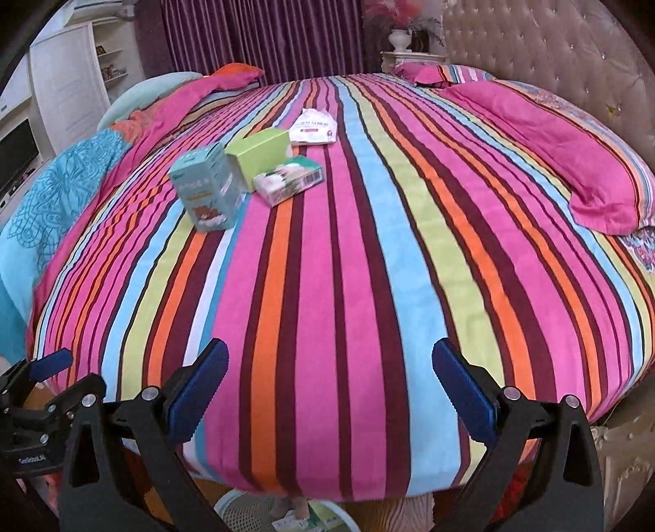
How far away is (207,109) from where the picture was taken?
0.74 meters

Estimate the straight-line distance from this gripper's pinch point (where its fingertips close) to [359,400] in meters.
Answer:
0.04

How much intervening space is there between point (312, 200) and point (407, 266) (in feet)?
0.42

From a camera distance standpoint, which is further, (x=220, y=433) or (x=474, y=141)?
(x=474, y=141)

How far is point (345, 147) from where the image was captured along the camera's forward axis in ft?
1.12

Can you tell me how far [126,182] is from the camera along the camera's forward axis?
0.45 metres

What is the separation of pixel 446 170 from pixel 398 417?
286 millimetres

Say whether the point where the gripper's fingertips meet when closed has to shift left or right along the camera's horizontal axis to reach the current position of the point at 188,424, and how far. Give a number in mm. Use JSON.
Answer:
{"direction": "left", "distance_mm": 50}

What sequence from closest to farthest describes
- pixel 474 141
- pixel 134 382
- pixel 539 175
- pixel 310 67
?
pixel 134 382 → pixel 539 175 → pixel 474 141 → pixel 310 67

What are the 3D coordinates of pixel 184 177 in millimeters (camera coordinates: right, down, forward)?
(-139, -87, 194)

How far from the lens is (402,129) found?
0.39m

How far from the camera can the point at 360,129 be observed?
0.39 meters

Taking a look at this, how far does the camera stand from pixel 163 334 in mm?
172

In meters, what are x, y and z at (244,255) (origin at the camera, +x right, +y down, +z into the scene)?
(-0.081, -0.014, 0.220)

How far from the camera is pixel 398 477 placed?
10.7 centimetres

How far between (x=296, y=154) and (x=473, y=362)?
1.139 ft

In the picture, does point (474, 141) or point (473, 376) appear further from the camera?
point (474, 141)

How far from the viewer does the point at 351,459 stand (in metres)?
0.12

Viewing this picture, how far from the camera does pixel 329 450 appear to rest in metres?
0.12

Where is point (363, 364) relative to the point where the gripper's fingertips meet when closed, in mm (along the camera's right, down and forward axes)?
(18, 21, 17)

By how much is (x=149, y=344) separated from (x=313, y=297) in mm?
151

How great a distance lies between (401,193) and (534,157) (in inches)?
12.62

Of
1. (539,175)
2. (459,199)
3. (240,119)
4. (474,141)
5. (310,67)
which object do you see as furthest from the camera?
(310,67)

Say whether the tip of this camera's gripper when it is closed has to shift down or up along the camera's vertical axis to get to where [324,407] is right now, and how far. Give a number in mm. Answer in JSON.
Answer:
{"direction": "down", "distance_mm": 45}

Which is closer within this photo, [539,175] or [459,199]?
[459,199]

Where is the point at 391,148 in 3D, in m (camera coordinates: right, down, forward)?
(0.085, -0.178, 0.331)

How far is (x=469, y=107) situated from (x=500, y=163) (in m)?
0.38
